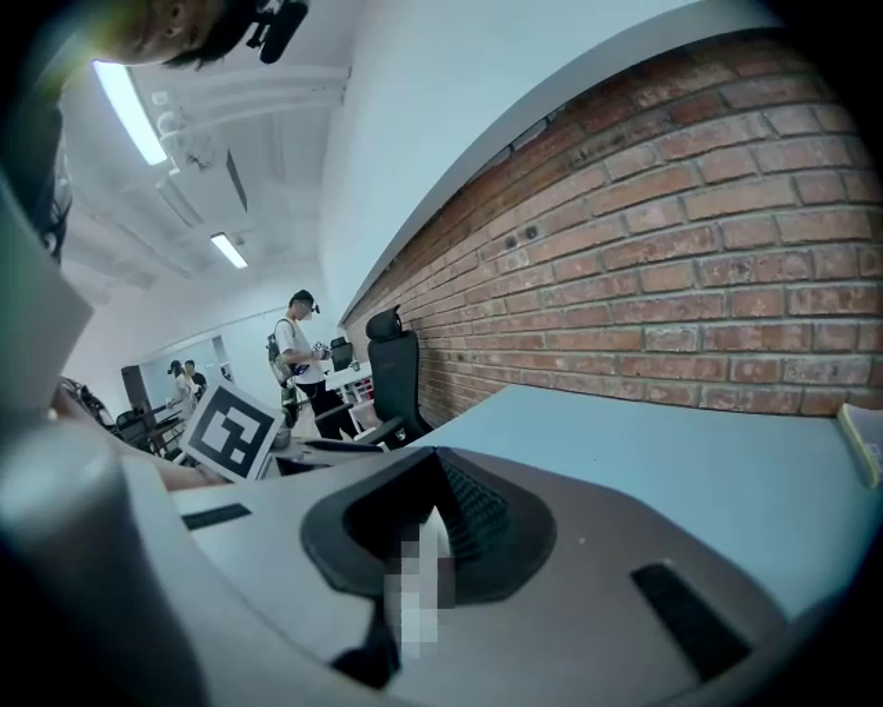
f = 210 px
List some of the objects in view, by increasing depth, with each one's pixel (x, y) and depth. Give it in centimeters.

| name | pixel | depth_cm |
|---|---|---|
| black office chair | [393, 354] | 111.7 |
| white desk | [349, 381] | 155.1 |
| black office chair | [341, 350] | 374.6 |

